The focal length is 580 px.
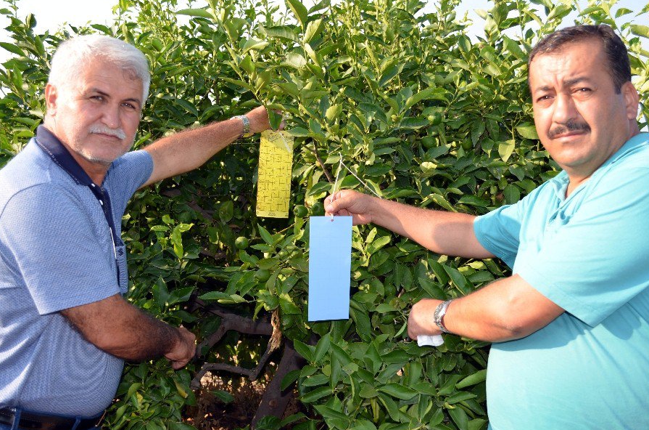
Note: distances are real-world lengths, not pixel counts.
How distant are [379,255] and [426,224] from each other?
0.19m

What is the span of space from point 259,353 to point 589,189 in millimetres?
2163

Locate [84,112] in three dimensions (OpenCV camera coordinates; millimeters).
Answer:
(-760, -325, 1837)

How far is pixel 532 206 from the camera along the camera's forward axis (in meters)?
1.75

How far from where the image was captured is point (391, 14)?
2510 mm

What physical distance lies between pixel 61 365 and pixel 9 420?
25 centimetres

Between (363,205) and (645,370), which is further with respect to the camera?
(363,205)

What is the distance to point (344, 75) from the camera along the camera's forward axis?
7.30ft

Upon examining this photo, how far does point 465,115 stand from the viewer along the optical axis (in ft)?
7.25

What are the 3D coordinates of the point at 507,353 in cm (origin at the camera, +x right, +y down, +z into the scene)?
(51, 38, 160)

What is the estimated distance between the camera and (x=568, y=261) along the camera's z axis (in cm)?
134

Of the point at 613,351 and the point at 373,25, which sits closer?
the point at 613,351

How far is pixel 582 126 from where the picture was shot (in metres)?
1.54

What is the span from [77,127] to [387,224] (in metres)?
1.05

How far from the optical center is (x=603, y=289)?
4.41 feet

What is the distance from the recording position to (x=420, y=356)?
5.95 ft

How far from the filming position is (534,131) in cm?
203

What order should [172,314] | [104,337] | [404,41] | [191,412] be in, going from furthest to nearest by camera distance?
[191,412], [404,41], [172,314], [104,337]

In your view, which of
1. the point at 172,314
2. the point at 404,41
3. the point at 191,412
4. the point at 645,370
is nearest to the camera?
the point at 645,370

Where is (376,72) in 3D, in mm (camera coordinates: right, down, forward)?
(192, -524, 2143)

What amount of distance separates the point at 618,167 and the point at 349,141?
2.73 feet

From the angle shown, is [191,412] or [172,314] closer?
[172,314]

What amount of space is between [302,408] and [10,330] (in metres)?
1.54
